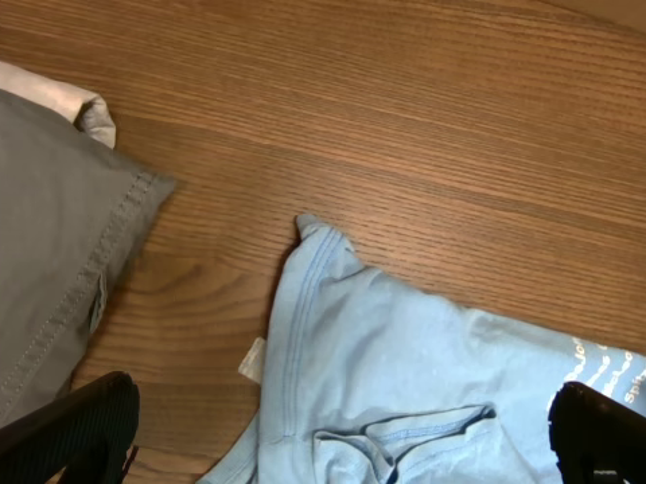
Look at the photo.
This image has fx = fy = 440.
Question: The cloth seen at x=413, y=381 is fixed in place; which horizontal direction should the grey garment seen at x=37, y=202 be shifted to reach it?
Answer: right

Question: Judging by the image, which way, down or up, should the grey garment seen at x=37, y=202 go to reach the cloth seen at x=413, y=381?
Answer: down

